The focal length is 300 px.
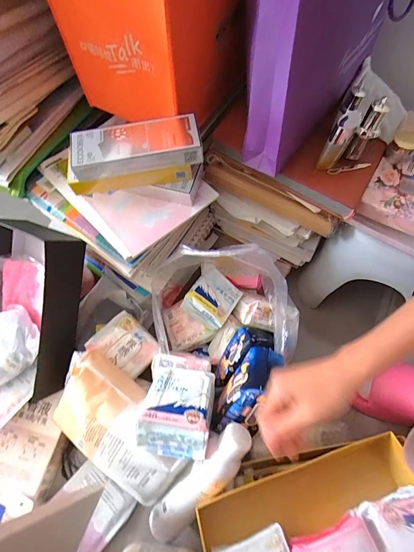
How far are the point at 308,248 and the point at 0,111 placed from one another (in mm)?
561

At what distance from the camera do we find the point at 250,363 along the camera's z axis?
18.36 inches

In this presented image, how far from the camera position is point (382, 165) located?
49.1cm

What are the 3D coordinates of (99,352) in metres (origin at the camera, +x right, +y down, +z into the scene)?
(-0.184, 0.132, 0.519)

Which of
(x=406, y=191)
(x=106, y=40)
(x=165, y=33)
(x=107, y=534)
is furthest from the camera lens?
(x=107, y=534)

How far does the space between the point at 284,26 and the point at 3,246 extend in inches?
22.80

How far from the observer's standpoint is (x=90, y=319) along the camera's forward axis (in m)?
0.600

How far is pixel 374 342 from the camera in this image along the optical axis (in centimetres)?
32.6

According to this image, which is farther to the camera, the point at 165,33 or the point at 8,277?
the point at 8,277

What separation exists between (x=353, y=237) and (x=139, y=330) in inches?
16.35

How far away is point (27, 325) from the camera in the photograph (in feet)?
1.814

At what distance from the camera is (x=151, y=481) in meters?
0.463

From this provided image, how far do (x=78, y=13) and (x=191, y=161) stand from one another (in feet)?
0.791

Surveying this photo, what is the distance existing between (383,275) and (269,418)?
0.330 metres

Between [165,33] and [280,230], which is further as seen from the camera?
[280,230]

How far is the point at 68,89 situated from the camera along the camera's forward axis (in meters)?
0.527

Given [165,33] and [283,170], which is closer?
[165,33]

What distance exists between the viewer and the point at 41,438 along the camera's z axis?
1.825ft

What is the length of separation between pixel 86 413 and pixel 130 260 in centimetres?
24.3

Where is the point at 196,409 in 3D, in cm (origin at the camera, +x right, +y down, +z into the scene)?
(-1.5, 18.9, 43.0)

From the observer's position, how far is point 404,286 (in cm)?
50.6

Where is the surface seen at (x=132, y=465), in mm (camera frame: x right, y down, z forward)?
(-114, 287, 461)

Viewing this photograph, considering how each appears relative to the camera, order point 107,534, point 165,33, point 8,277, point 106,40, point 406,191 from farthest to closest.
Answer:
point 8,277 → point 107,534 → point 406,191 → point 106,40 → point 165,33
